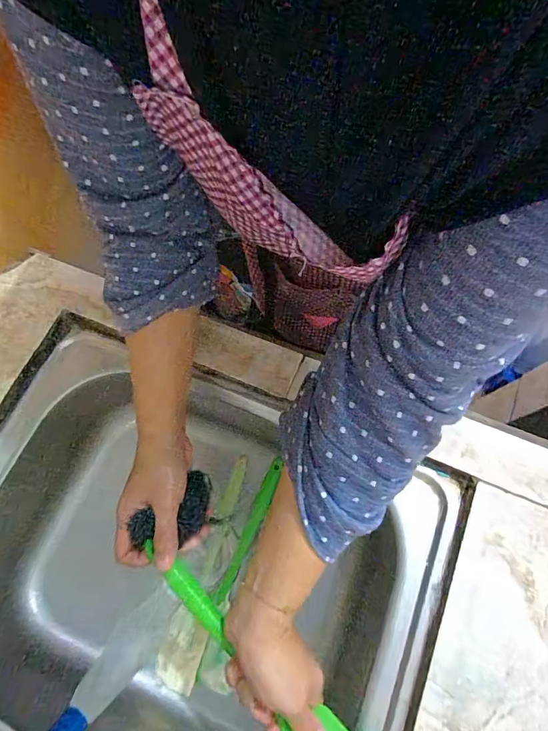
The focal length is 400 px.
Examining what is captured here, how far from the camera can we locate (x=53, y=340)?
0.471 m

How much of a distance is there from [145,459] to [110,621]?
298 millimetres

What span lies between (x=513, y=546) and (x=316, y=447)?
24.8 cm

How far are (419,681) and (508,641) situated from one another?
0.279 feet

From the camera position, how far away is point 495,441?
0.402m

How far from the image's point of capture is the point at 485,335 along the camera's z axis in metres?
0.195

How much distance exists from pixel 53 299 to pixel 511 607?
57.4cm

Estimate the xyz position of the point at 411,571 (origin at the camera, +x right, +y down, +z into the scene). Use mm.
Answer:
(135, 203, 392)

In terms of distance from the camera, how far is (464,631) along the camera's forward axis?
13.94 inches

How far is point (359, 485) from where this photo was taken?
0.269 m

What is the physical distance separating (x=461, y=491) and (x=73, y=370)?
45.1 centimetres

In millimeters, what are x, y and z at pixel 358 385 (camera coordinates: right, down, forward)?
(55, 13, 259)

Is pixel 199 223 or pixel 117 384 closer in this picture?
pixel 199 223

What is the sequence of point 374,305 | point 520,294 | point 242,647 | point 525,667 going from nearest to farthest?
point 520,294 < point 374,305 < point 242,647 < point 525,667

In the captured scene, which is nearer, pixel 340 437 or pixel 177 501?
pixel 340 437

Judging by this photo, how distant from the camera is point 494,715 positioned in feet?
1.088

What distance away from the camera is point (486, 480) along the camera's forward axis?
1.297 ft

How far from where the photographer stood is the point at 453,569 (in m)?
0.377

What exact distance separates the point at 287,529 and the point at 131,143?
0.958 feet

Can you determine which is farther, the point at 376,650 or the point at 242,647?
the point at 376,650

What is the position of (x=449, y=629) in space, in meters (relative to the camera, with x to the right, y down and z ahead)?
(0.157, 0.237, 0.356)

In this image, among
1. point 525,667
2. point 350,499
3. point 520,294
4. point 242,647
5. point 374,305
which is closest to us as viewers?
point 520,294

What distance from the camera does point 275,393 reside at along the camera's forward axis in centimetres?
43.1
